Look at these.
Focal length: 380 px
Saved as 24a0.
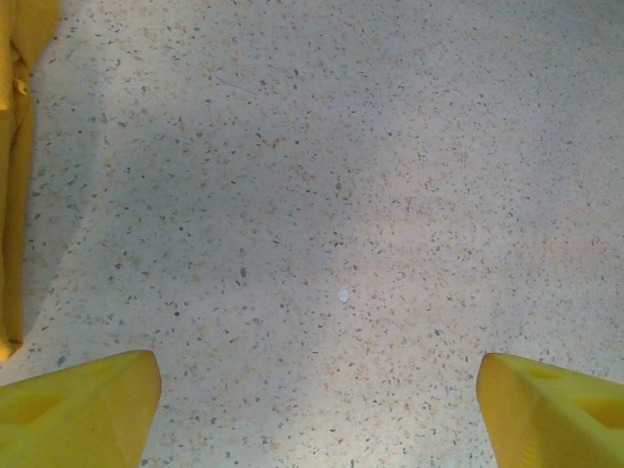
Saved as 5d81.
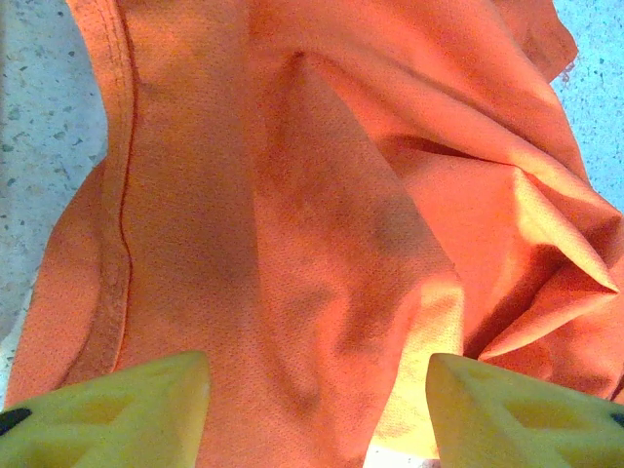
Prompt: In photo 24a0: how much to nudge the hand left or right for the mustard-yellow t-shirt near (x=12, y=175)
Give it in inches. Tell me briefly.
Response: Something like 6 in to the left.

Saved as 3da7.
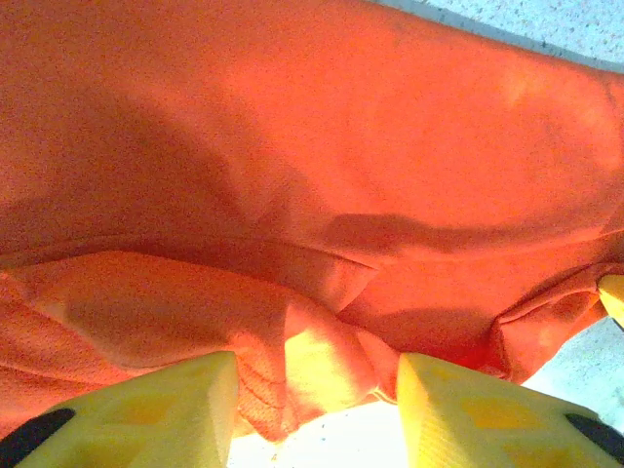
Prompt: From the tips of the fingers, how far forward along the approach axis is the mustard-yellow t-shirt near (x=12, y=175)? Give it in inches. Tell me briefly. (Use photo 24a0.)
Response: Approx. 4 in.

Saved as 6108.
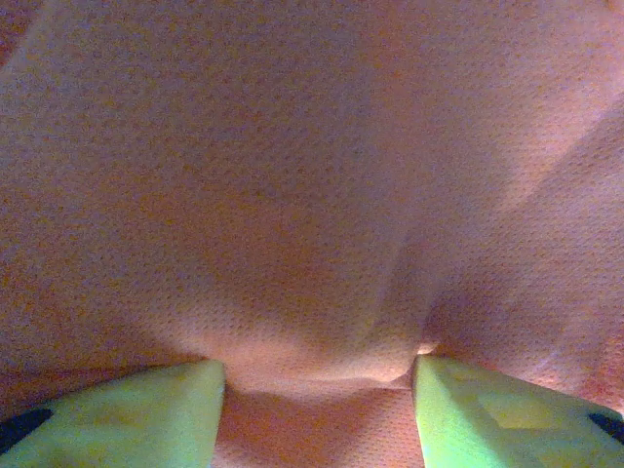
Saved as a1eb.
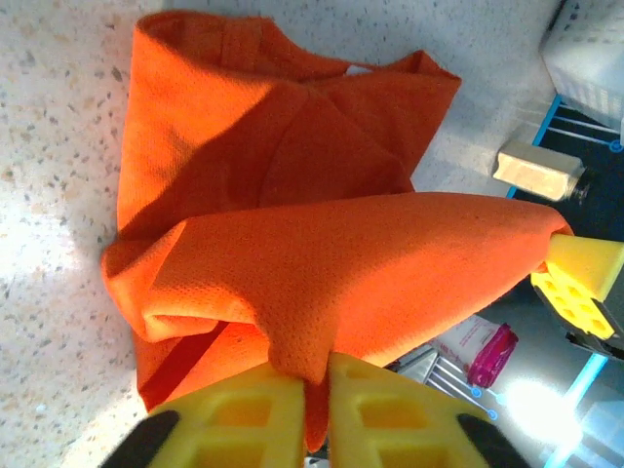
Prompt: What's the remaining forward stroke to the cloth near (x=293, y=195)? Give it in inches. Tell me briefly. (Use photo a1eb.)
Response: 5 in in the pointing direction.

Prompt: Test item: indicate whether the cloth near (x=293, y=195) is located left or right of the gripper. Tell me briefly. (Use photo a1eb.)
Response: Confirmed: left.

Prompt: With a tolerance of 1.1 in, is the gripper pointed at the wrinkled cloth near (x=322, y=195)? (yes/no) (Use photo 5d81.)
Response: yes

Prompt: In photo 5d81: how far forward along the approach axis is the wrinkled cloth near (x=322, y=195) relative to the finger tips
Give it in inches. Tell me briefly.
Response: 3 in ahead.

